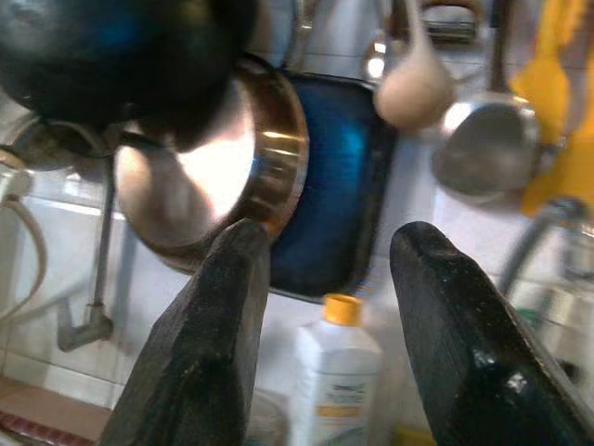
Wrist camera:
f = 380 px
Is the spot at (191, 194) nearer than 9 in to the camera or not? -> no
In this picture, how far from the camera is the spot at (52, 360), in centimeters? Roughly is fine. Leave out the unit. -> 54
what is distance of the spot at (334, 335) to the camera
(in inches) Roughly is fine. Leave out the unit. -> 15
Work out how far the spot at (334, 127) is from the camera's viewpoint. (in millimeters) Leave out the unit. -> 405
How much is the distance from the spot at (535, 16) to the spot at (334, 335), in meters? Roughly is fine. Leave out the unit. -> 0.41
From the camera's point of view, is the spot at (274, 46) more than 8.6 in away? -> yes
